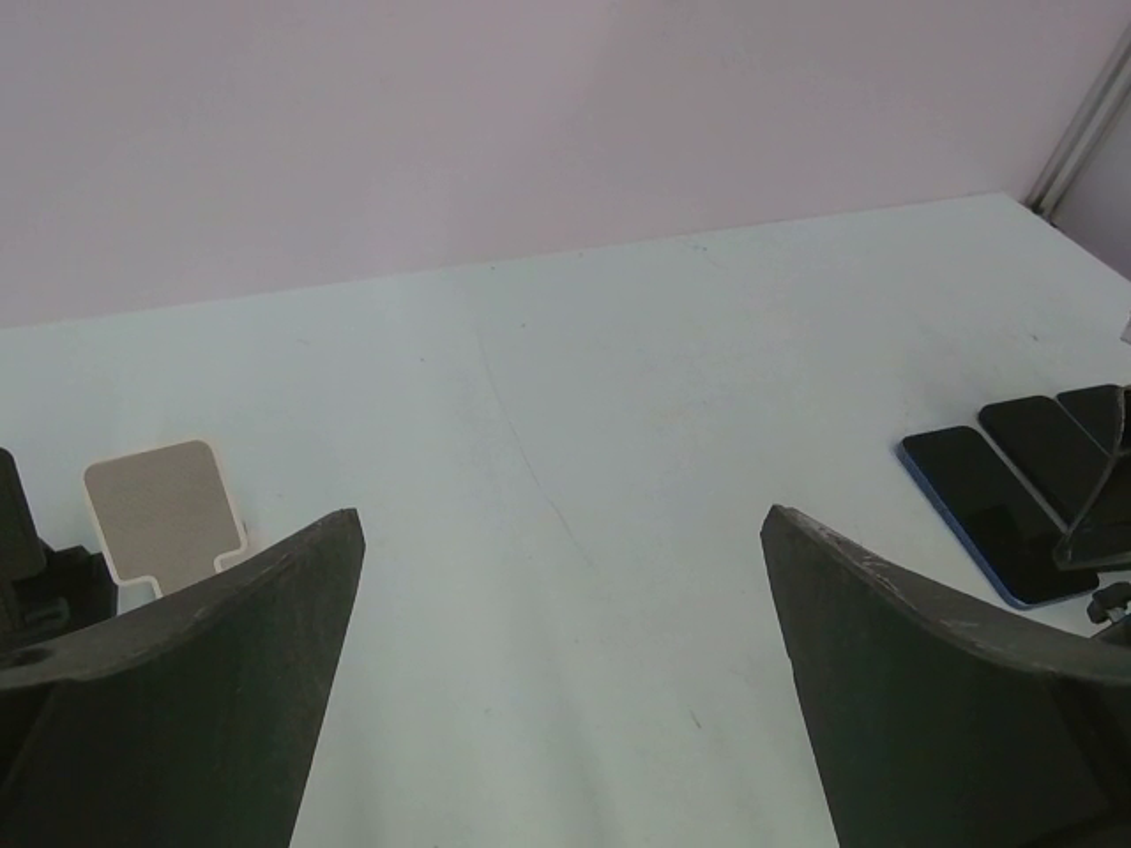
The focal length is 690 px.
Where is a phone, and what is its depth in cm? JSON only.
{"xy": [999, 522], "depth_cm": 48.8}
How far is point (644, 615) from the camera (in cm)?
43.2
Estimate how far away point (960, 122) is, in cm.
72.2
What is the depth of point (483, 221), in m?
0.633
